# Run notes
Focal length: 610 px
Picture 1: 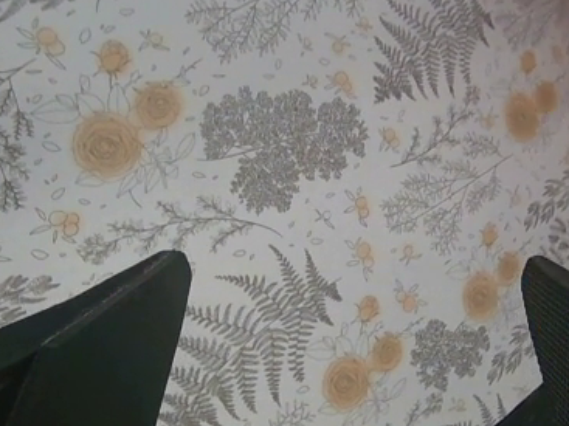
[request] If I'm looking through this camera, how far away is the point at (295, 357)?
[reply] About 17.2 in
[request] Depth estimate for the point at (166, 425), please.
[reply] About 15.6 in
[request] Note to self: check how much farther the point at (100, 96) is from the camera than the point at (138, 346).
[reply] About 10.2 in
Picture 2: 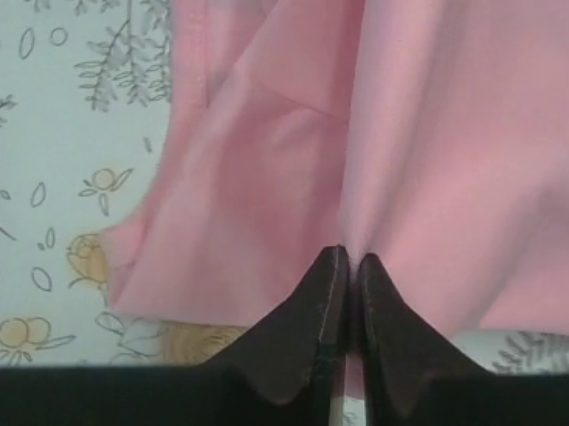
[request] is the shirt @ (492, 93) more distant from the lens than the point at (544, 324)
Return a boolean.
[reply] False
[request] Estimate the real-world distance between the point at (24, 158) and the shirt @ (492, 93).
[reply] About 6.6 in
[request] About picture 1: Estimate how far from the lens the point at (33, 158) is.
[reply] About 14.4 in
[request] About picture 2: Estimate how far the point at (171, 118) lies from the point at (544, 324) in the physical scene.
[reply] About 6.3 in
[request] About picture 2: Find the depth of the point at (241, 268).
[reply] About 9.1 in
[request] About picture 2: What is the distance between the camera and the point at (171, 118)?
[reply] About 9.4 in
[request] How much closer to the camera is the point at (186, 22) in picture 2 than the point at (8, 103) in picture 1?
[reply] 5.0 in
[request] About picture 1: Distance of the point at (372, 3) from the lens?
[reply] About 18.6 in
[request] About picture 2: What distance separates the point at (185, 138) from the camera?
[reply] About 9.3 in
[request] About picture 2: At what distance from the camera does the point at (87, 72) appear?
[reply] About 9.2 in
